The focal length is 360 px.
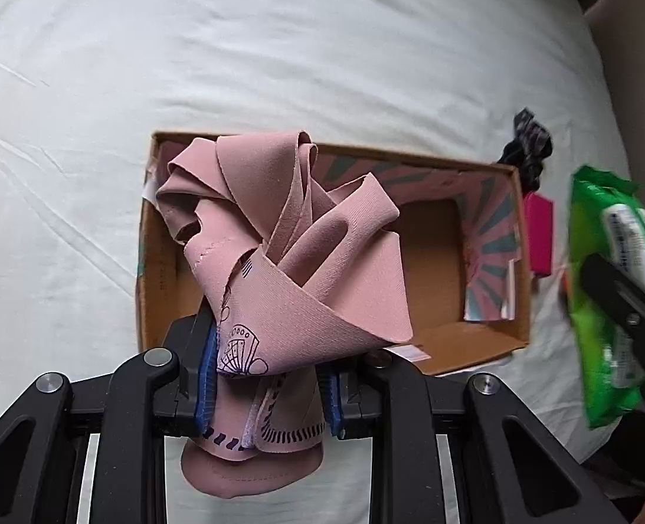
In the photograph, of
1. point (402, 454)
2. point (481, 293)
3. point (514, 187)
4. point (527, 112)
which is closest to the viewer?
point (402, 454)

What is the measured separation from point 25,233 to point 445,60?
20.30 inches

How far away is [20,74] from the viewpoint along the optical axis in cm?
23.6

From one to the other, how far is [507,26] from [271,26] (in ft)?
1.33

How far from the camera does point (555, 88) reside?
1.538 feet

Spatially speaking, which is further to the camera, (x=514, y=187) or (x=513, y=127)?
(x=513, y=127)

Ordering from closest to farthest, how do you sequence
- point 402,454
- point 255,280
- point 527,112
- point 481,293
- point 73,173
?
point 402,454
point 255,280
point 73,173
point 481,293
point 527,112

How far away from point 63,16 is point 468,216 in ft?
1.65

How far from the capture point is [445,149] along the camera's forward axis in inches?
15.08

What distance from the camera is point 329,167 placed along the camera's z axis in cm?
26.7

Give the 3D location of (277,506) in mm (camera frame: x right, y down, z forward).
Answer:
(-34, 249, 302)

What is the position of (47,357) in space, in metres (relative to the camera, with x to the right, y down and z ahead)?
(-0.236, 0.098, 0.246)

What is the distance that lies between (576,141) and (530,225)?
0.842 feet

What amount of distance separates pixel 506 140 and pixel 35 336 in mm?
573

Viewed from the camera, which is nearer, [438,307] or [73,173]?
[73,173]

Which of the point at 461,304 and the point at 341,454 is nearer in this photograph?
the point at 341,454

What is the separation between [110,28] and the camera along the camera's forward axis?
27.0cm

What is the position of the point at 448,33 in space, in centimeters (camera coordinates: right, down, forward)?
(18.6, -30.0, 40.3)

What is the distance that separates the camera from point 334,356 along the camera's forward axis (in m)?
0.08

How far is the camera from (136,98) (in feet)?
0.92

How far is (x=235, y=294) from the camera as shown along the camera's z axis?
82 mm

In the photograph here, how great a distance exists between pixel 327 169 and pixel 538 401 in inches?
16.69

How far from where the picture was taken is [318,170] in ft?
0.89
